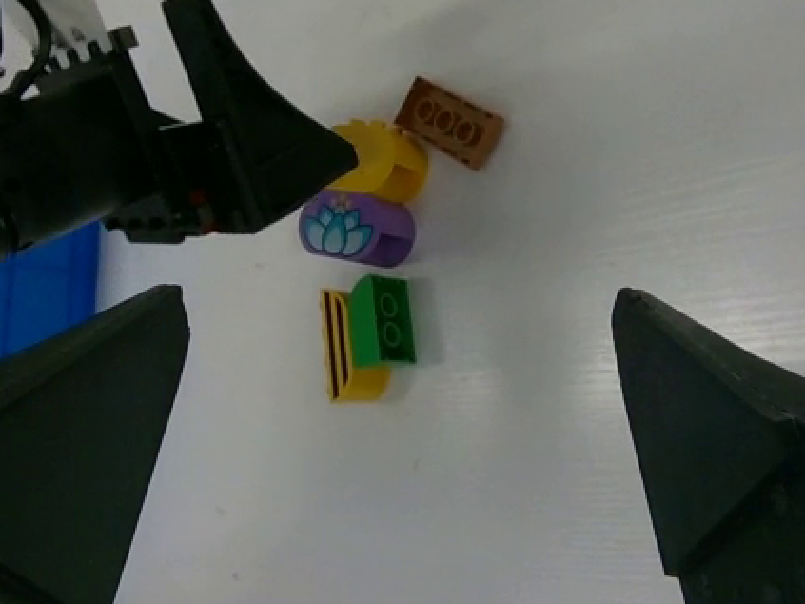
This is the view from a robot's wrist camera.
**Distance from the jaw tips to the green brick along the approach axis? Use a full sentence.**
The gripper's remaining advance to be level with the green brick is 129 millimeters.

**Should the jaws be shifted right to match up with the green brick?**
no

